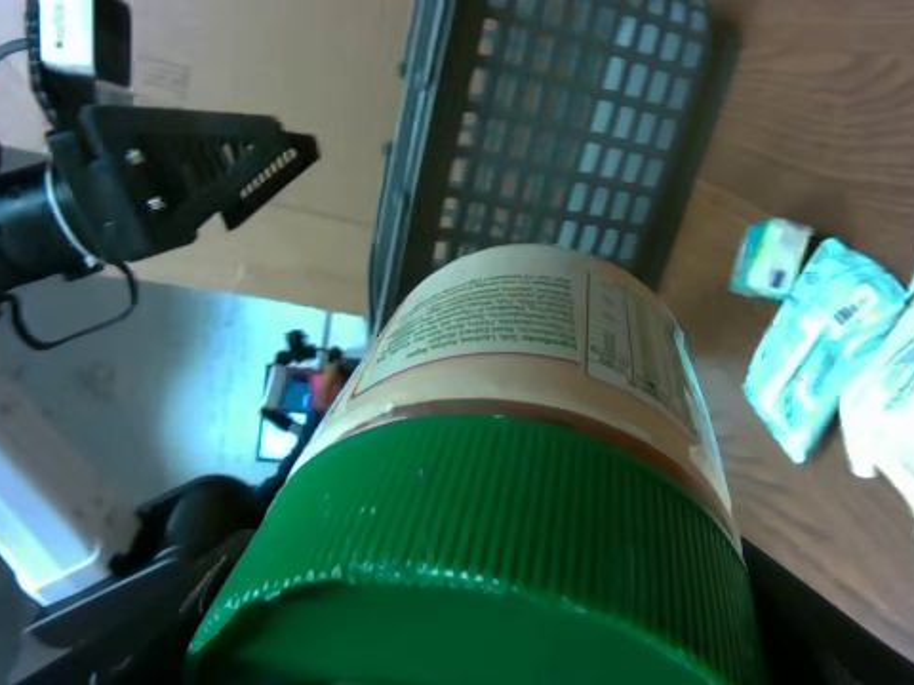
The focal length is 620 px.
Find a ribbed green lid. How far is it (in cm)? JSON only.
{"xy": [480, 552], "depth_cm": 5.7}
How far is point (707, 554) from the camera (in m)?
0.069
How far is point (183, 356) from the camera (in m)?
2.676
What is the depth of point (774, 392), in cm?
41.2
